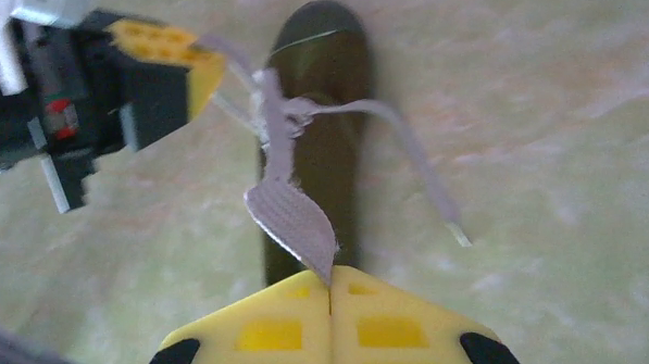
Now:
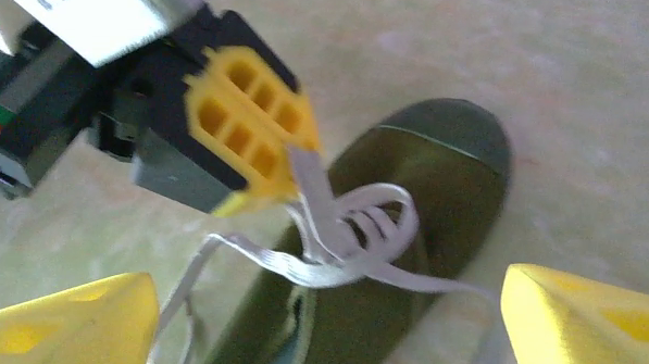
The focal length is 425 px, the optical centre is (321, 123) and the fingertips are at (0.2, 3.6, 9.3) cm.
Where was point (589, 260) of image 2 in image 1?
[438, 44]
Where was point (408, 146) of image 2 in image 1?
[293, 55]
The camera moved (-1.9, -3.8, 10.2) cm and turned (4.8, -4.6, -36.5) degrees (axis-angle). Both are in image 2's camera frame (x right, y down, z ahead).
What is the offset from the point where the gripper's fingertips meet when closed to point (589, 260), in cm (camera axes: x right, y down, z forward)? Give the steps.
Same point in image 1: (438, 44)
Lens distortion: small
Corrected for the turn = (438, 44) rotated by (-4.8, 4.6, 36.5) degrees = (487, 174)
Parallax in x = 487 - 589 = -102 px
Pixels from centre = 487 - 321 = 166 px
Depth = (focal length · move right - pixels from centre · move ahead) / parallax = (425 · (-1.9) - 166 · 10.2) / (-102) = (-807.5 - 1693.2) / (-102) = -2500.7 / (-102) = 24.5 cm
Right of the camera ≈ 15.7 cm
Down from the camera ≈ 8.0 cm
From the fingertips = (right, down, depth) - fingertips = (15.7, 8.0, 24.5) - (0.2, 3.6, 9.3) = (15.5, 4.4, 15.2) cm
Would the fingertips close on that exact spot? no
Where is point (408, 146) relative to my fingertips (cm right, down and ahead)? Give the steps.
Same point in image 1: (293, 55)
Lens distortion: small
Corrected for the turn = (293, 55) rotated by (-4.8, 4.6, 36.5) degrees = (360, 96)
Parallax in y = 96 - 146 = -50 px
Pixels from centre = 96 - 123 = -27 px
Depth = (focal length · move down - pixels from centre · move ahead) / parallax = (425 · (-3.8) - (-27) · 10.2) / (-50) = (-1615 - (-275.4)) / (-50) = -1339.6 / (-50) = 26.8 cm
Right of the camera = (x - centre x) · depth / focal length = (408 - 321) · 26.8 / 425 = 5.5 cm
Down from the camera = (y - centre y) · depth / focal length = (146 - 123) · 26.8 / 425 = 1.5 cm
From the fingertips = (right, down, depth) - fingertips = (5.5, 1.5, 26.8) - (0.2, 3.6, 9.3) = (5.3, -2.1, 17.5) cm
Would the fingertips close on that exact spot? no
